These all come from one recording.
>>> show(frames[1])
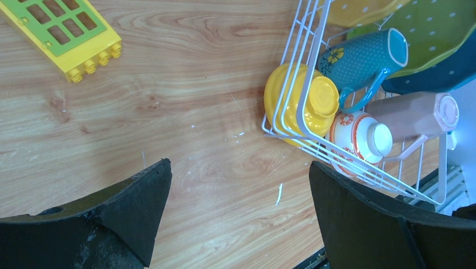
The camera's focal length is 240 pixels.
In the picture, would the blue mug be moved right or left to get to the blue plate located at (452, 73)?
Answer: right
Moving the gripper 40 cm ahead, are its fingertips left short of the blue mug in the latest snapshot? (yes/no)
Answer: No
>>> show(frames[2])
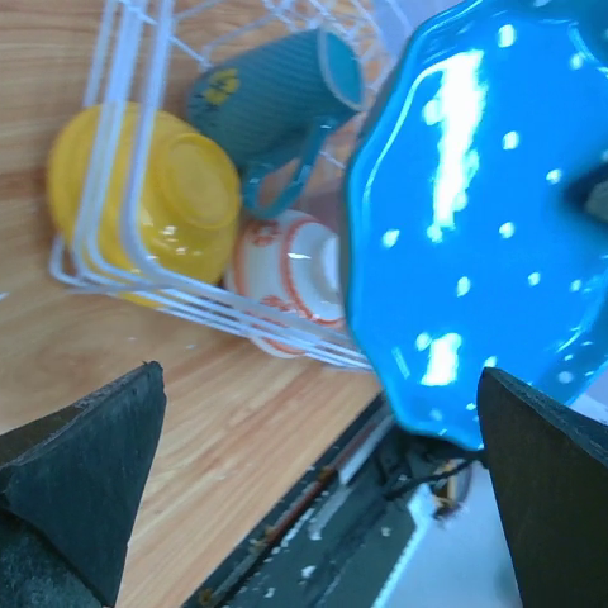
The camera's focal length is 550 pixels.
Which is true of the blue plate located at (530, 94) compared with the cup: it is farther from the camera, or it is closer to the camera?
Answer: closer
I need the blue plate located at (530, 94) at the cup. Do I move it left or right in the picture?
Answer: left
